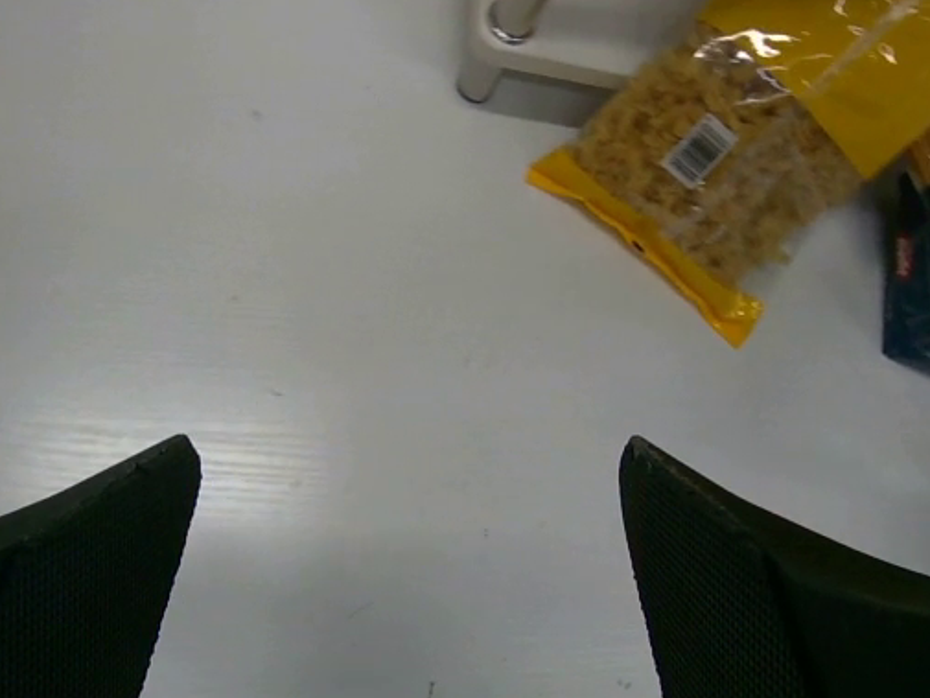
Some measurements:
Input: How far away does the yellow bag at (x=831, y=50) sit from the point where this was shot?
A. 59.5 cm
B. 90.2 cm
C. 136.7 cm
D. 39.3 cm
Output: D. 39.3 cm
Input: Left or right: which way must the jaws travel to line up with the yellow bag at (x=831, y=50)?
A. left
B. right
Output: B. right
